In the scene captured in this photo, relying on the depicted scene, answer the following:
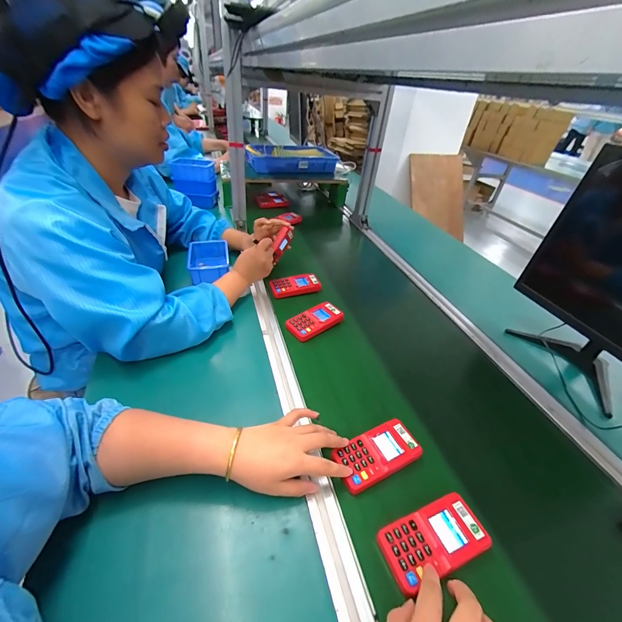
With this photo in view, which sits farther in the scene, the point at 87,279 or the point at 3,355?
the point at 3,355

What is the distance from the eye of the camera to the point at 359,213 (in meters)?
1.087

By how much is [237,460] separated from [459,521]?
0.278 metres

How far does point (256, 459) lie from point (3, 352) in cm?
171.9

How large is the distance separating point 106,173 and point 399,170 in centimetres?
203.0

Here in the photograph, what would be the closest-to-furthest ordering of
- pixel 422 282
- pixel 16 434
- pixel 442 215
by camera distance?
pixel 16 434
pixel 422 282
pixel 442 215

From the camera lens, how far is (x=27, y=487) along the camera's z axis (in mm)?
276

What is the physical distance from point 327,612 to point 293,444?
15.9 centimetres

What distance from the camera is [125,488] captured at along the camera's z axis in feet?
1.222

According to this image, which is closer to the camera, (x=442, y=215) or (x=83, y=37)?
(x=83, y=37)

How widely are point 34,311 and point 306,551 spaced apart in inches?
24.22

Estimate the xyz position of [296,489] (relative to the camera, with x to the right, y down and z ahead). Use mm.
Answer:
(-19, 220, 377)

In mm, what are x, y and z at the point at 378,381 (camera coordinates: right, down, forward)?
(170, 177, 773)

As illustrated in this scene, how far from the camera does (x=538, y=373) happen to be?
0.663 metres

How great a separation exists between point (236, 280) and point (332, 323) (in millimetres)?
234

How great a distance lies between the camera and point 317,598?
316mm

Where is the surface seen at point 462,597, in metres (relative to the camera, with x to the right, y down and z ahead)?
(0.139, 0.262, 0.282)

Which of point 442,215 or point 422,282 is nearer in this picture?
point 422,282

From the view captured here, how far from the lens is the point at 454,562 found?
341 millimetres

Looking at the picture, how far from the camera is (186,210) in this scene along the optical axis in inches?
32.29

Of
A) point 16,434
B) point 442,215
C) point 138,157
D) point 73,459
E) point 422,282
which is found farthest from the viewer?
point 442,215

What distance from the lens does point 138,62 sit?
16.98 inches

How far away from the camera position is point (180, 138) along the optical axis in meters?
1.275
